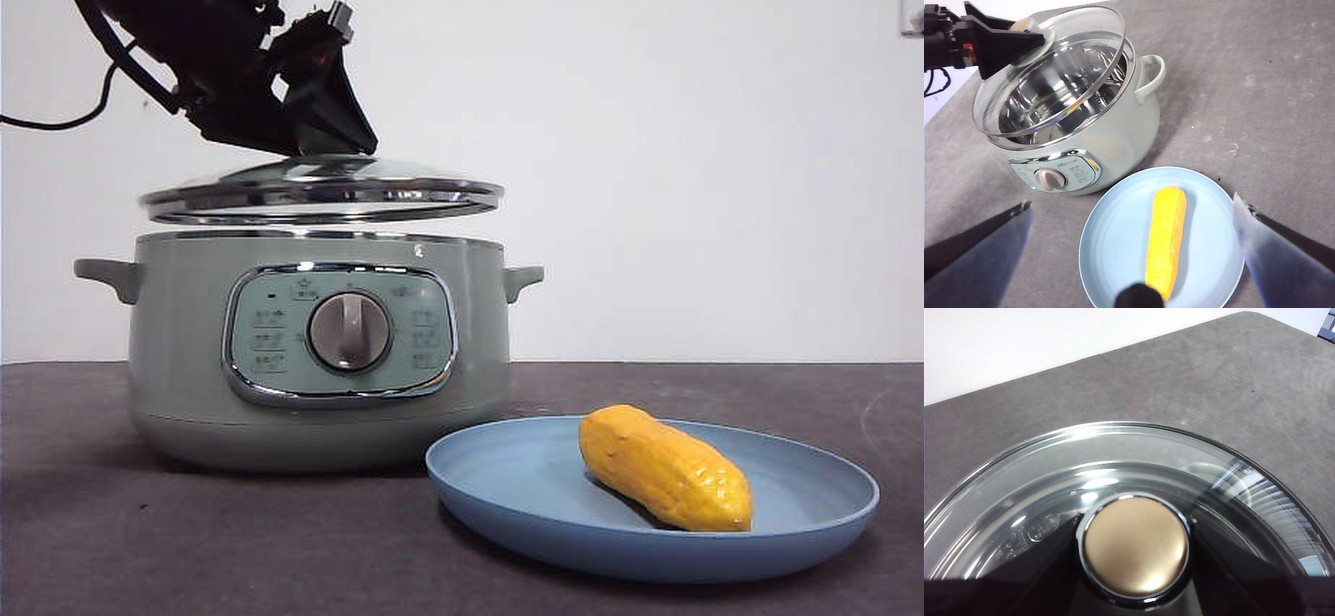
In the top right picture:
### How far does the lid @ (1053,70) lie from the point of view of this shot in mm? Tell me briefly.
Somewhere near 474 millimetres.

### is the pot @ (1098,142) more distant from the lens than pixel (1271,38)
no

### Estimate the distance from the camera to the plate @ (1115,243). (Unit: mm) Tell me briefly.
Roughly 375 millimetres from the viewpoint.

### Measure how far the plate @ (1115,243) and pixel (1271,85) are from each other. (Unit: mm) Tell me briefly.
333 millimetres

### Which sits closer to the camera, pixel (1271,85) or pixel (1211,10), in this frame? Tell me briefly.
Should be pixel (1271,85).

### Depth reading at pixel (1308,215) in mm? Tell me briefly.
I'd estimate 325 millimetres.

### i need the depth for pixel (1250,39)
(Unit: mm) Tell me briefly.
The camera is 533 millimetres from pixel (1250,39).

